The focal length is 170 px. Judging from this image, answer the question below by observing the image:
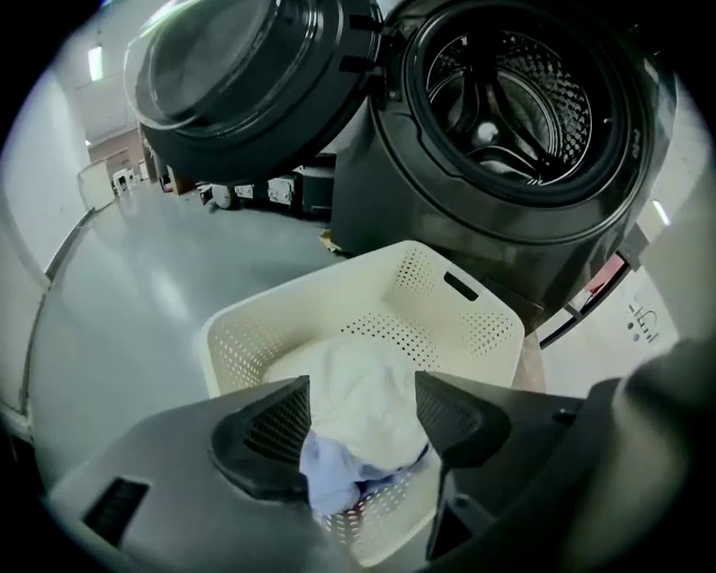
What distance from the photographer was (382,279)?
32.2cm

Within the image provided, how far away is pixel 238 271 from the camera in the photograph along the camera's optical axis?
1.297 feet

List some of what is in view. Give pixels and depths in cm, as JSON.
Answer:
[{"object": "clothes", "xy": [363, 386], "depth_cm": 25.4}, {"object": "basket", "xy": [476, 331], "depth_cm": 26.6}]

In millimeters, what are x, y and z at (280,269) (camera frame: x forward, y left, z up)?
(424, 212, 52)

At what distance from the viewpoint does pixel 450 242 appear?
0.300 m

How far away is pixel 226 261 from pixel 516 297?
751 millimetres

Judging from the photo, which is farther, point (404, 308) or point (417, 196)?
point (404, 308)

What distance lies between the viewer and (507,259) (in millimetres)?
262

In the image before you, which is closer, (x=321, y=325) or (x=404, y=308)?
(x=321, y=325)

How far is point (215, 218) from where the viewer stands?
574 millimetres

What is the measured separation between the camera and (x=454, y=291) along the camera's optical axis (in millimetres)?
282

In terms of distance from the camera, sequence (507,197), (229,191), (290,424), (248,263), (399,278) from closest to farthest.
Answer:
(290,424) < (507,197) < (399,278) < (248,263) < (229,191)

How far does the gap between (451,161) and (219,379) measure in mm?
418

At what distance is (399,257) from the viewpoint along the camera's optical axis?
325 mm

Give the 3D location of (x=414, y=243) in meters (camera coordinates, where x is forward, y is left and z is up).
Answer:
(0.315, -0.107, 0.089)

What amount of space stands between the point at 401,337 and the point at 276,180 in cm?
66.5

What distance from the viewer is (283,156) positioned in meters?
0.237

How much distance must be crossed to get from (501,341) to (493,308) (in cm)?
5.8
